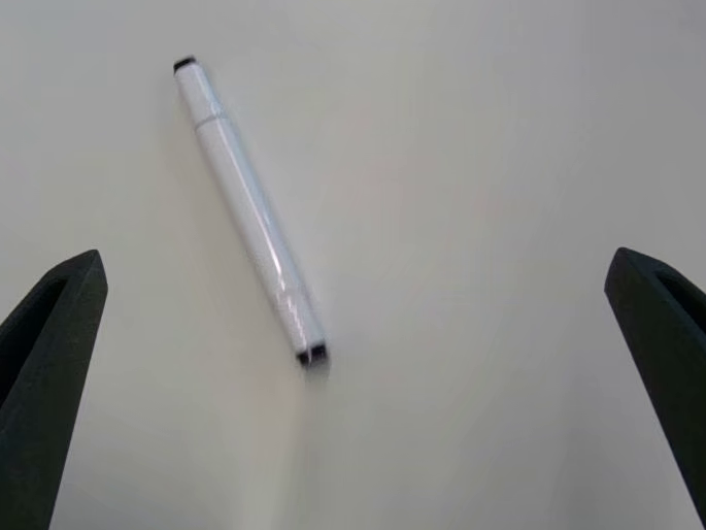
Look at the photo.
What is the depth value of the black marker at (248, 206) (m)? 0.281 meters
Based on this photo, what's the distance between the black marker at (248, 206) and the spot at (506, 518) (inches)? 6.3 inches
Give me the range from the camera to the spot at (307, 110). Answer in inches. 11.9 inches
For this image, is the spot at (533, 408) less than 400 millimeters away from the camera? yes
